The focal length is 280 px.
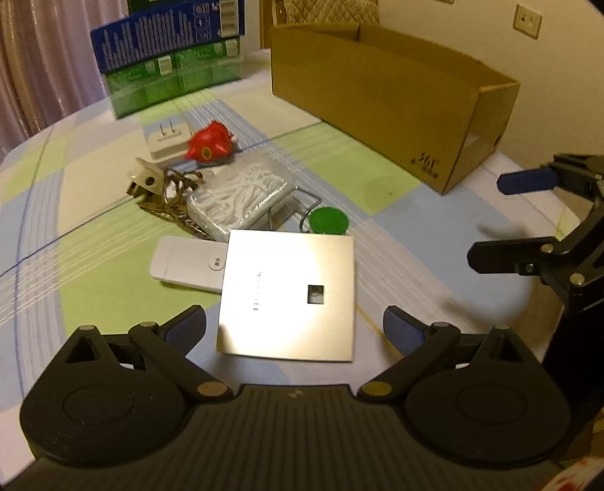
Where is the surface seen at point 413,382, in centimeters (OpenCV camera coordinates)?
(3.1, 3.8, 6.3)

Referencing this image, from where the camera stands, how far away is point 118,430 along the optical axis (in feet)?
0.130

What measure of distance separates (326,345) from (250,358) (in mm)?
51

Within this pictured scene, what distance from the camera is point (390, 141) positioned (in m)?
0.306

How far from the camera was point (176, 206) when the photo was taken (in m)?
0.248

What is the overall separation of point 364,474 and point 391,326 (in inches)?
3.86

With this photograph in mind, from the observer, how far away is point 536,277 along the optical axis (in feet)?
0.693

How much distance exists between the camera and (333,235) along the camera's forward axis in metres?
0.196

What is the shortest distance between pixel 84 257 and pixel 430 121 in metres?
0.374

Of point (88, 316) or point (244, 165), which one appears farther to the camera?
point (244, 165)

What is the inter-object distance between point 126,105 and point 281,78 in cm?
28.3

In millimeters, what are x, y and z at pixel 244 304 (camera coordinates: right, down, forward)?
(-33, 41, 178)

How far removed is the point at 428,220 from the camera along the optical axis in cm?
25.8

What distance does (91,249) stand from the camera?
0.752 feet

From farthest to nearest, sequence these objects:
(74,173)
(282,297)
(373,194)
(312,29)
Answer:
(312,29), (74,173), (373,194), (282,297)

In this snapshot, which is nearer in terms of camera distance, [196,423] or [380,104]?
[196,423]

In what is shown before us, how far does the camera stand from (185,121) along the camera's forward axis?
0.388 metres

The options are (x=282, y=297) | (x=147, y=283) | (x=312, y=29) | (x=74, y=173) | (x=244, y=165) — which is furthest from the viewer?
(x=312, y=29)

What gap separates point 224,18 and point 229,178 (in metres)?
0.384

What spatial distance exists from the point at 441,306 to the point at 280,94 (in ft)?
1.322

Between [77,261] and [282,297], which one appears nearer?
[282,297]

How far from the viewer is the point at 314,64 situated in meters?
0.330

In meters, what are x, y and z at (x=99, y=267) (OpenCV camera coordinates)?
(-0.182, 0.025, 0.216)
